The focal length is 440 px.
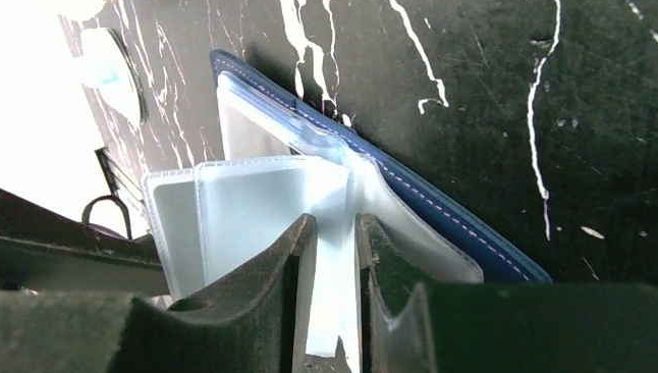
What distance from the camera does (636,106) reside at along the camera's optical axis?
7.2 centimetres

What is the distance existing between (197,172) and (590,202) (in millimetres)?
109

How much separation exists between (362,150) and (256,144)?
0.200 feet

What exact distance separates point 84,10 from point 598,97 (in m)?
0.267

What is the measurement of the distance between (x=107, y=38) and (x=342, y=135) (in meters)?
0.309

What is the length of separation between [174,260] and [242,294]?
0.262 feet

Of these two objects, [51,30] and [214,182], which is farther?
[51,30]

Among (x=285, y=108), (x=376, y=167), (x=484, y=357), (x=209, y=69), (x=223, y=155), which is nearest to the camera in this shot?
(x=484, y=357)

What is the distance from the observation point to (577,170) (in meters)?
0.085

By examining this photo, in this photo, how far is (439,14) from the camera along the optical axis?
0.321 ft

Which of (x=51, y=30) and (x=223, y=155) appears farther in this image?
(x=51, y=30)

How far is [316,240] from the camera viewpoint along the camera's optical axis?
157mm

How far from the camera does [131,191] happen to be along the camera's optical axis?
599 millimetres

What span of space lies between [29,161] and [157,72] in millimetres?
453

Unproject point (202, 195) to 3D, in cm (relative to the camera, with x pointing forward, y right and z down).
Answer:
(14.3, -4.0, 0.3)

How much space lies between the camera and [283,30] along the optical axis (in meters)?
0.153

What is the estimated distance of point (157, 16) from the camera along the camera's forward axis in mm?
256

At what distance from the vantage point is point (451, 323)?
0.109 feet

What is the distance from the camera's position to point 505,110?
93 millimetres

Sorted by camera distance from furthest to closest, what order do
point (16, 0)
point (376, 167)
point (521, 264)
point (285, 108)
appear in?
1. point (16, 0)
2. point (285, 108)
3. point (376, 167)
4. point (521, 264)

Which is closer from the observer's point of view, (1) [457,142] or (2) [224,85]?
(1) [457,142]

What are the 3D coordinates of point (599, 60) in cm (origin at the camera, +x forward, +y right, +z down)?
(7.4, 4.8, -2.2)

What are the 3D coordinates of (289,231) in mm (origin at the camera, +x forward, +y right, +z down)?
(125, -11, 13)
